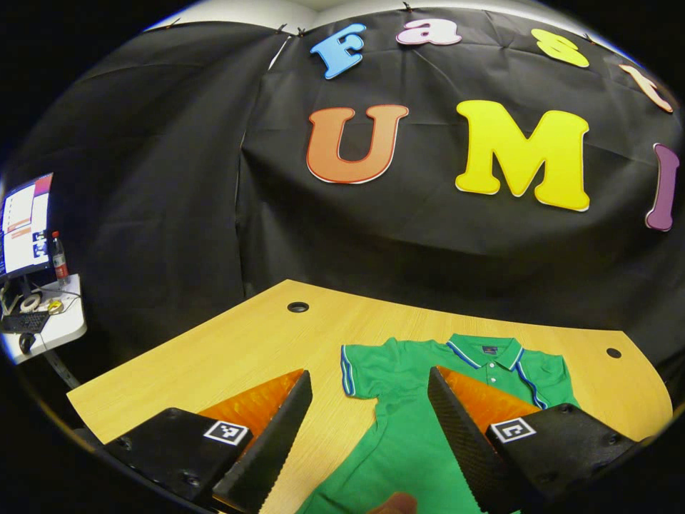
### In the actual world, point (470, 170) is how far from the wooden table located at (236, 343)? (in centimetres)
Close to 68.2 cm.

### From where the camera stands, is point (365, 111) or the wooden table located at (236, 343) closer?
I'd say the wooden table located at (236, 343).

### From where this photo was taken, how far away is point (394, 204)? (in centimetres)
57.3 cm.

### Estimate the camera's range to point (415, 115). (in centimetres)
Approximately 49.9 cm.

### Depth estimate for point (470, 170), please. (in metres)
It's about 0.461 m away.

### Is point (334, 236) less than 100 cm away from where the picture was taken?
Yes.

